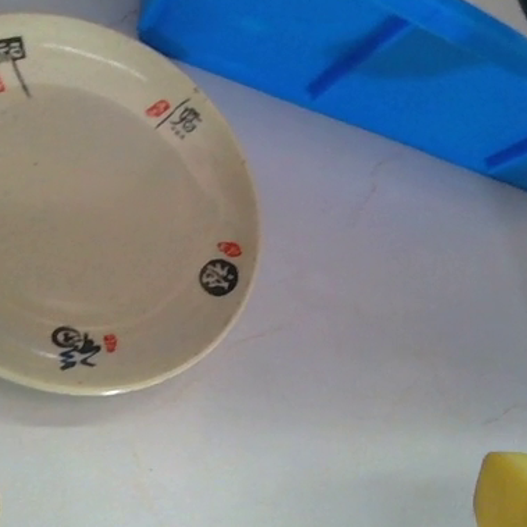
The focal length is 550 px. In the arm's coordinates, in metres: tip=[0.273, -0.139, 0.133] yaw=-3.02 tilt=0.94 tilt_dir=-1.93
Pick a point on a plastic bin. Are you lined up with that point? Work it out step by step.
Plastic bin: pixel (338, 29)
Spot straight below the gripper: (53, 480)
Error right in the picture ≈ 0.087 m
Error up in the picture ≈ 0.184 m
Picture right, in the arm's axes = (cos(yaw), sin(yaw)) = (cos(-3.02), sin(-3.02)) = (-0.993, -0.121)
Picture up, in the arm's axes = (-sin(yaw), cos(yaw)) = (0.121, -0.993)
Move = error right × picture right + error up × picture up = 0.087 × (-0.993, -0.121) + 0.184 × (0.121, -0.993) = (-0.064, -0.193) m
Goal = tip + move = (0.273, -0.139) + (-0.064, -0.193) = (0.209, -0.332) m
Distance to move = √((-0.064)² + (-0.193)²) = 0.203 m
Lined up (within 0.02 m)? 0.203 ≥ 0.02, so no
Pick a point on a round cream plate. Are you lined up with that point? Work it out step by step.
Round cream plate: pixel (56, 195)
Spot straight below the gripper: (53, 480)
Error right in the picture ≈ -0.010 m
Error up in the picture ≈ 0.105 m
Picture right, in the arm's axes = (cos(yaw), sin(yaw)) = (cos(-3.02), sin(-3.02)) = (-0.993, -0.121)
Picture up, in the arm's axes = (-sin(yaw), cos(yaw)) = (0.121, -0.993)
Move = error right × picture right + error up × picture up = -0.010 × (-0.993, -0.121) + 0.105 × (0.121, -0.993) = (0.023, -0.103) m
Goal = tip + move = (0.273, -0.139) + (0.023, -0.103) = (0.296, -0.242) m
Distance to move = √(0.023² + (-0.103)²) = 0.106 m
Lined up (within 0.02 m)? 0.106 ≥ 0.02, so no
